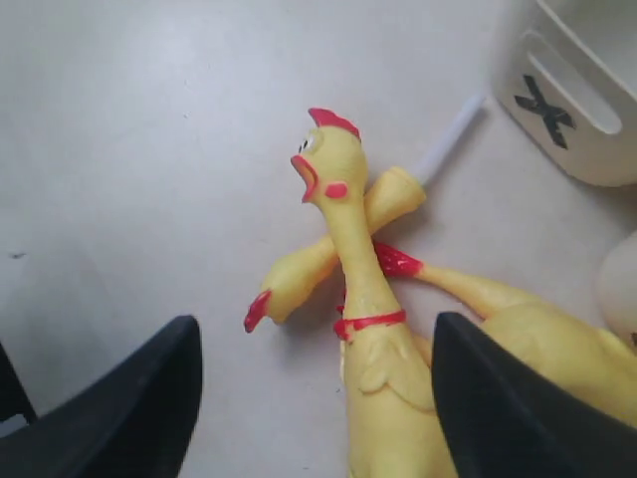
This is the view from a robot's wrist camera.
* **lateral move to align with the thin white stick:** right by 4 inches
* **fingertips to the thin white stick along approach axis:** 12 inches
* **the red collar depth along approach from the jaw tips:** 7 inches
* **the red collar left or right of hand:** right
